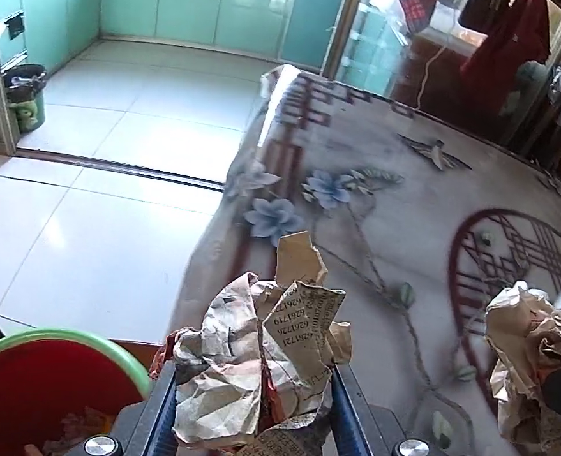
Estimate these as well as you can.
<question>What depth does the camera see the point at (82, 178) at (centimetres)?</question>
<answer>About 140 centimetres.</answer>
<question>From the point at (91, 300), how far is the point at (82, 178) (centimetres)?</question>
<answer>About 57 centimetres.</answer>
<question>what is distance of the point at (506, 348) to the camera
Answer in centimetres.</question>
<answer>About 14 centimetres.</answer>
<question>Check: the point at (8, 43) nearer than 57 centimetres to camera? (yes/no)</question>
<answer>No.</answer>
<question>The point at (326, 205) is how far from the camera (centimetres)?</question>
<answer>About 43 centimetres.</answer>
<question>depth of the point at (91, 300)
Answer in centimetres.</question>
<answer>About 107 centimetres.</answer>
